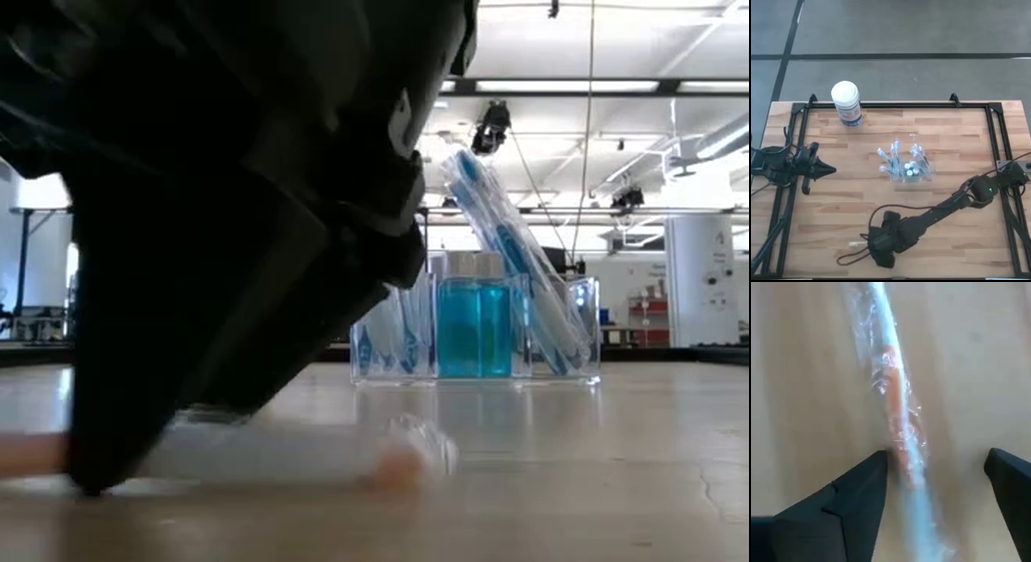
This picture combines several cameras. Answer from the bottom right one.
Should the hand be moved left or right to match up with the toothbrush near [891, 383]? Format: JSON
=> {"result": "left"}
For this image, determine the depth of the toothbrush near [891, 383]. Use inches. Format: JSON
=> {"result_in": 3.7}
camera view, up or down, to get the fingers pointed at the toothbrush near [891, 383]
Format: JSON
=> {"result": "up"}
